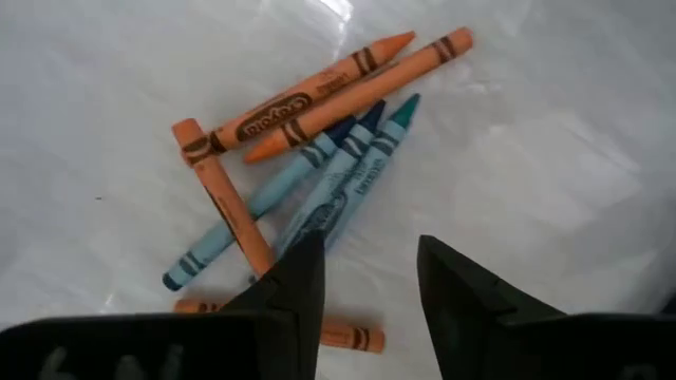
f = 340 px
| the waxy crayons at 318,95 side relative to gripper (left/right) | left |
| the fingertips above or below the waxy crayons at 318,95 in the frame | below |
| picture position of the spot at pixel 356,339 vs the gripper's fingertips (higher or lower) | lower |
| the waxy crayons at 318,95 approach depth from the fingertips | 3.5cm |
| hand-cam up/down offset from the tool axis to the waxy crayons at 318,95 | up 4.5cm |
